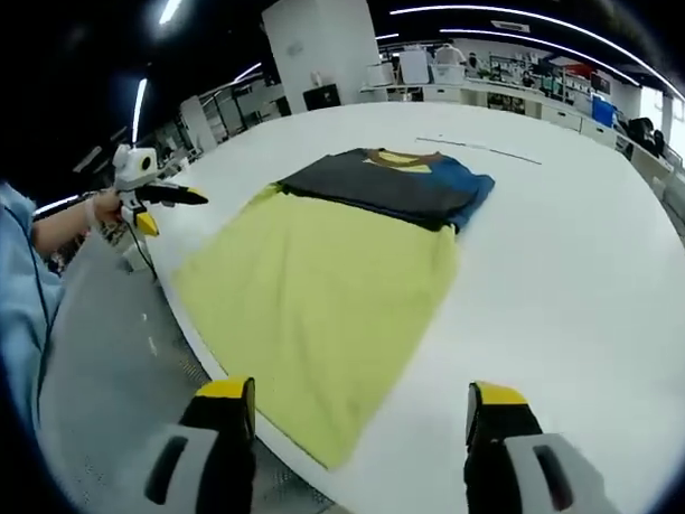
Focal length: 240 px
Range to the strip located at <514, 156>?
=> 346 mm.
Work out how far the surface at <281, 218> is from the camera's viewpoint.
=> 332 mm.
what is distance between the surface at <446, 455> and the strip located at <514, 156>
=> 496 mm.
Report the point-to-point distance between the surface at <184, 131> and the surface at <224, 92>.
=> 1311 mm.
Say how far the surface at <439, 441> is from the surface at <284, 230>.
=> 285 mm.
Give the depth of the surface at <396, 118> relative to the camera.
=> 675 mm.
